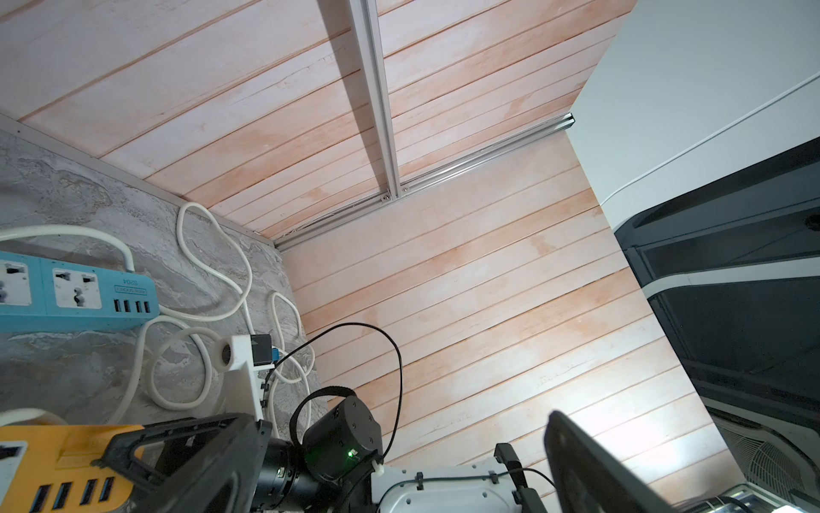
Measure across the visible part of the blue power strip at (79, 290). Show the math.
True size ≈ 5.5 cm
Edge pixels: (79, 265), (79, 330)
Apparent size = 330 - 265 = 65 px
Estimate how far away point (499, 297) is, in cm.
83.0
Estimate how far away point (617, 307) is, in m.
0.816
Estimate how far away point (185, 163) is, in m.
0.459
